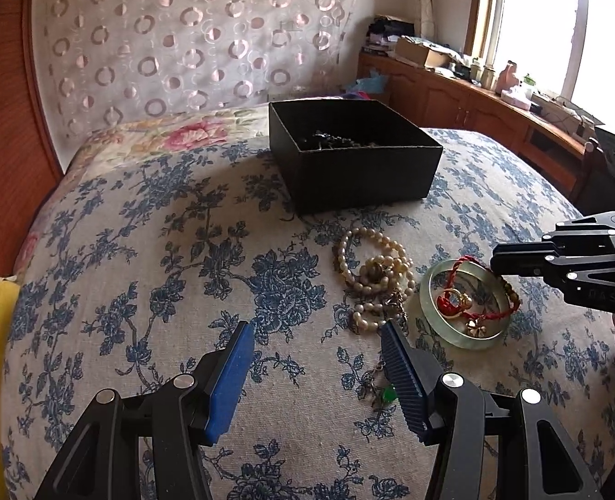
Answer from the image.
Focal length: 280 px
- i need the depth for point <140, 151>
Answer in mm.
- 944 millimetres
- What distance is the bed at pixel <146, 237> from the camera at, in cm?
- 20.3 centimetres
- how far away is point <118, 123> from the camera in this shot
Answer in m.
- 1.552 metres
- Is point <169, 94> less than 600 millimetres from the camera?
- No
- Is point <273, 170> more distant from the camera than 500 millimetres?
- No
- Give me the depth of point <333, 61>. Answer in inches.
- 72.4 inches
